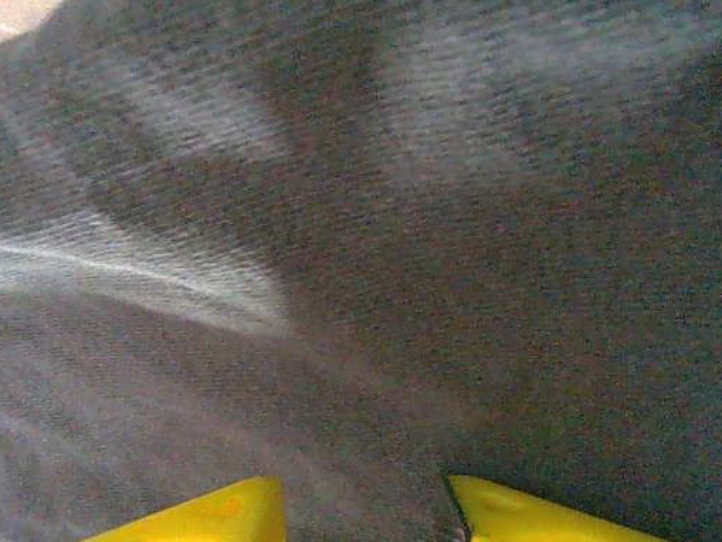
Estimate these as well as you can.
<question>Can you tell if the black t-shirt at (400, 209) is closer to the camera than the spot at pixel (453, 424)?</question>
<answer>yep</answer>
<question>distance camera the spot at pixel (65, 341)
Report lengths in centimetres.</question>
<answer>10.7</answer>
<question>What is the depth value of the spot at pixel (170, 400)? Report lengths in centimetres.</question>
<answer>10.6</answer>
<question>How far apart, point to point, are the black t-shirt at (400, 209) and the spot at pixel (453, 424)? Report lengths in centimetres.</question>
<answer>3.7</answer>
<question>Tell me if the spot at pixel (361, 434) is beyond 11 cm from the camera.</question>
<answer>nope</answer>
